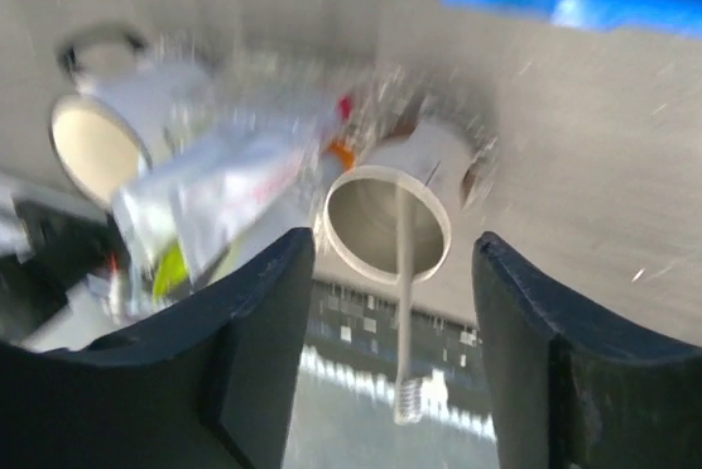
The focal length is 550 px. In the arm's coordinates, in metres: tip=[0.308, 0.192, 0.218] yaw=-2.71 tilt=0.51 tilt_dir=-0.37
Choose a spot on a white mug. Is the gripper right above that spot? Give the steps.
White mug: pixel (110, 118)
Spot straight below the gripper: (522, 38)
Error right in the image ≈ -0.231 m
Error up in the image ≈ -0.047 m
Image right, in the arm's axes = (cos(yaw), sin(yaw)) = (cos(-2.71), sin(-2.71)) = (-0.908, -0.418)
Image up, in the arm's axes = (-sin(yaw), cos(yaw)) = (0.418, -0.908)
Move = error right * image right + error up * image up = -0.231 * (-0.908, -0.418) + (-0.047) * (0.418, -0.908) = (0.190, 0.139) m
Goal = tip + move = (0.308, 0.192) + (0.190, 0.139) = (0.498, 0.331) m
Length of the move = sqrt(0.190^2 + 0.139^2) = 0.235 m
Lined up (within 0.02 m)? 0.235 >= 0.02, so no
